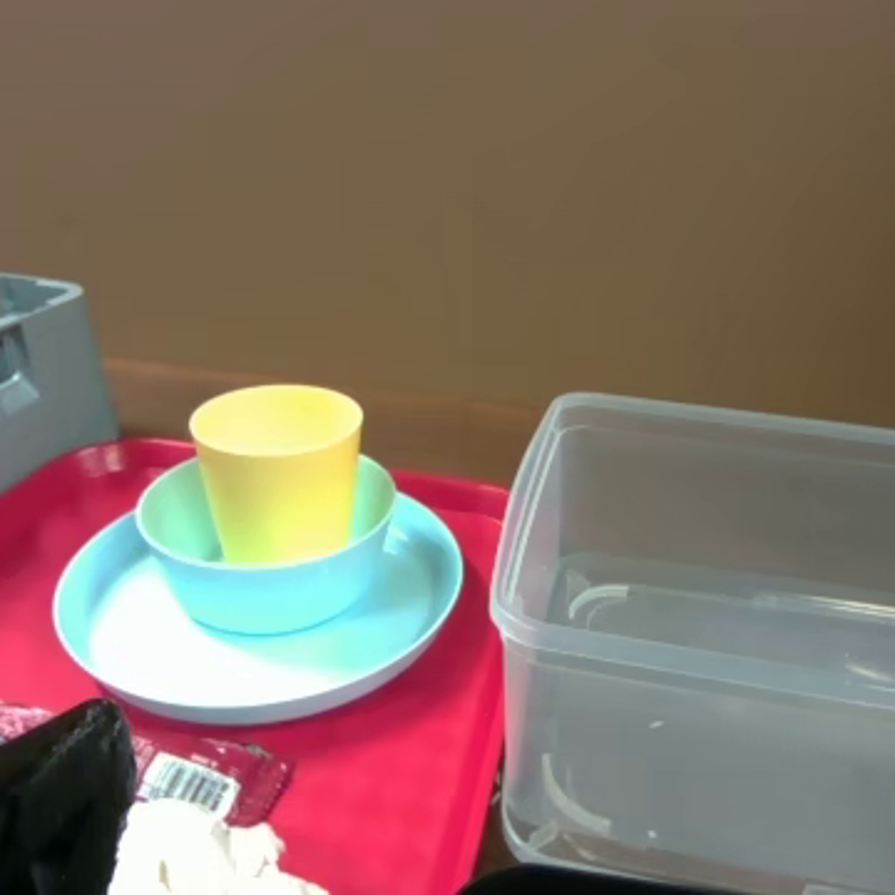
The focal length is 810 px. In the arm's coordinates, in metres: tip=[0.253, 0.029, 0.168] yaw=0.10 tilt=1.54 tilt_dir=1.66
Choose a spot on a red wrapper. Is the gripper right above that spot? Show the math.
Red wrapper: pixel (224, 774)
Where the gripper would land: below the picture
Gap right in the picture ~ -0.095 m
Gap up in the picture ~ 0.140 m
Picture right, in the arm's axes = (cos(yaw), sin(yaw)) = (cos(0.10), sin(0.10)) = (0.995, 0.100)
Picture up, in the arm's axes = (-sin(yaw), cos(yaw)) = (-0.100, 0.995)
Move = gap right * picture right + gap up * picture up = -0.095 * (0.995, 0.100) + 0.140 * (-0.100, 0.995) = (-0.109, 0.130) m
Goal = tip + move = (0.253, 0.029) + (-0.109, 0.130) = (0.144, 0.159) m
Distance to move = sqrt((-0.109)**2 + 0.130**2) = 0.170 m
Lined up (within 0.02 m)? 0.170 >= 0.02, so no
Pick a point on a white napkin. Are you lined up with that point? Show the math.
White napkin: pixel (187, 856)
Where the gripper would land: below the picture
Gap right in the picture ~ -0.085 m
Gap up in the picture ~ 0.083 m
Picture right, in the arm's axes = (cos(yaw), sin(yaw)) = (cos(0.10), sin(0.10)) = (0.995, 0.100)
Picture up, in the arm's axes = (-sin(yaw), cos(yaw)) = (-0.100, 0.995)
Move = gap right * picture right + gap up * picture up = -0.085 * (0.995, 0.100) + 0.083 * (-0.100, 0.995) = (-0.093, 0.074) m
Goal = tip + move = (0.253, 0.029) + (-0.093, 0.074) = (0.160, 0.103) m
Distance to move = sqrt((-0.093)**2 + 0.074**2) = 0.119 m
Lined up (within 0.02 m)? 0.119 >= 0.02, so no
